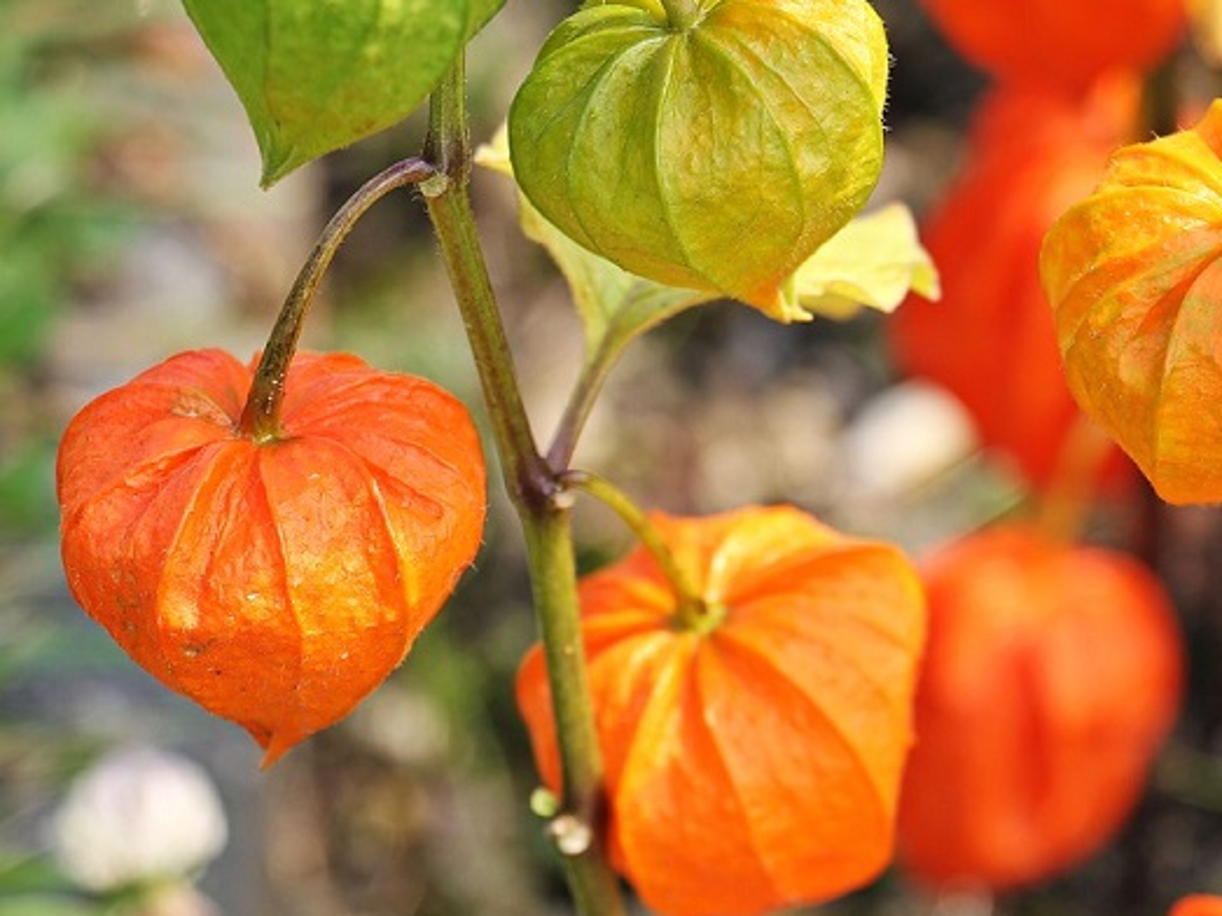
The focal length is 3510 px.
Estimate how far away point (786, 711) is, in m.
0.427
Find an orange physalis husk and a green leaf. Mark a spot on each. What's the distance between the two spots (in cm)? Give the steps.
Orange physalis husk: at (269, 531), depth ≈ 37.3 cm
Green leaf: at (868, 267), depth ≈ 43.3 cm
Offset across the image ≈ 7.4 cm
Depth offset = 43.3 - 37.3 = 6.0 cm
Distance = √(offset across the image² + depth offset²) = √(7.4² + 6.0²) = 9.5 cm
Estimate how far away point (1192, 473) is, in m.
0.375
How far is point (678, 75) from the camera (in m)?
0.366
